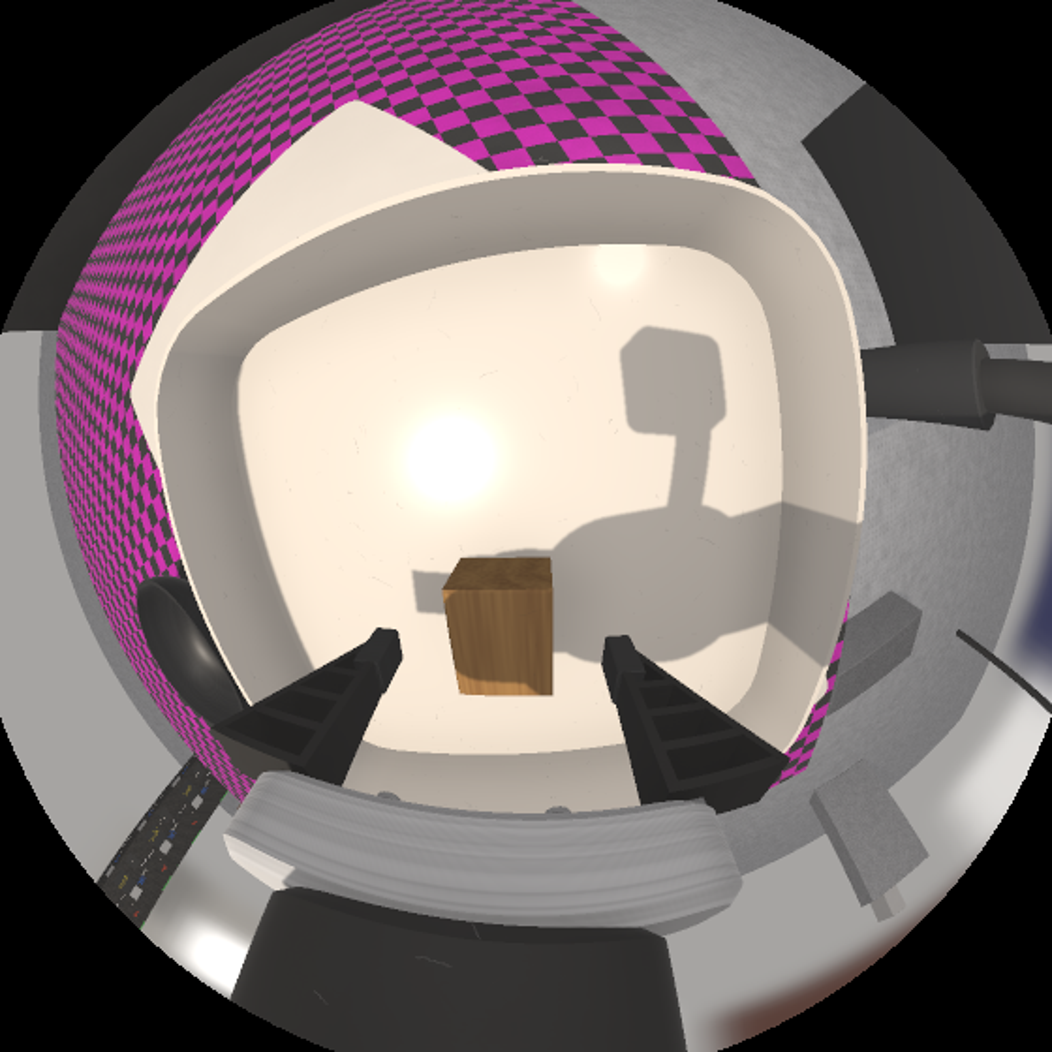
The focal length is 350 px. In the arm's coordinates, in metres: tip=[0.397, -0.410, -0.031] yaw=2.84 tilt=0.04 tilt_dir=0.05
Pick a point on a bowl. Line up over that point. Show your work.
Bowl: pixel (186, 649)
Spot straight below the gripper: (501, 645)
Gap right in the image ≈ -0.290 m
Gap up in the image ≈ -0.077 m
Image right, in the arm's axes = (cos(yaw), sin(yaw)) = (cos(2.84), sin(2.84)) = (-0.955, 0.297)
Image up, in the arm's axes = (-sin(yaw), cos(yaw)) = (-0.297, -0.955)
Move = gap right × image right + gap up × image up = -0.290 × (-0.955, 0.297) + (-0.077) × (-0.297, -0.955) = (0.300, -0.013) m
New position = tip + move = (0.397, -0.410) + (0.300, -0.013) = (0.697, -0.423) m
Distance to move = √(0.300² + (-0.013)²) = 0.300 m
Already lined up (within 0.02 m)? 0.300 ≥ 0.02, so no
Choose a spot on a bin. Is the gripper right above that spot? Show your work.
Bin: pixel (526, 429)
Spot straight below the gripper: (501, 645)
Gap right in the image ≈ 0.008 m
Gap up in the image ≈ 0.084 m
Image right, in the arm's axes = (cos(yaw), sin(yaw)) = (cos(2.84), sin(2.84)) = (-0.955, 0.297)
Image up, in the arm's axes = (-sin(yaw), cos(yaw)) = (-0.297, -0.955)
Move = gap right × image right + gap up × image up = 0.008 × (-0.955, 0.297) + 0.084 × (-0.297, -0.955) = (-0.033, -0.078) m
New position = tip + move = (0.397, -0.410) + (-0.033, -0.078) = (0.364, -0.488) m
Distance to move = √((-0.033)² + (-0.078)²) = 0.085 m
Lined up (within 0.02 m)? 0.085 ≥ 0.02, so no
